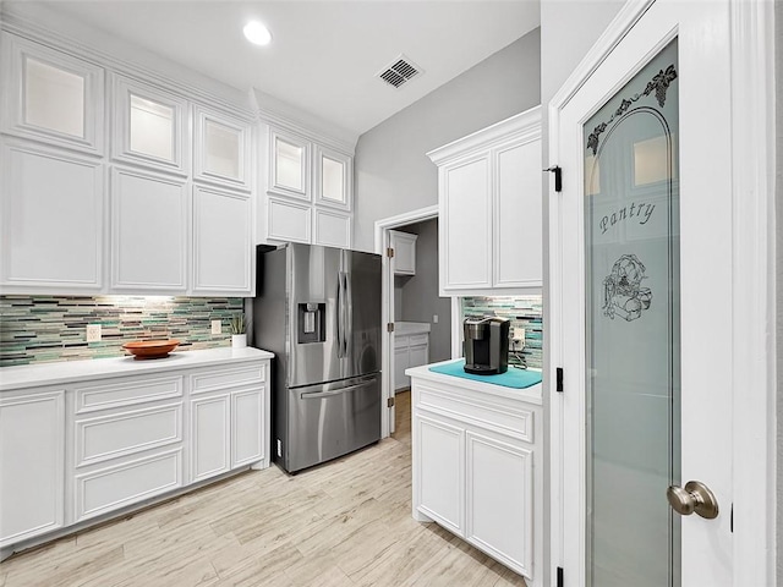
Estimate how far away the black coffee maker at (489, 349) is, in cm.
197.8
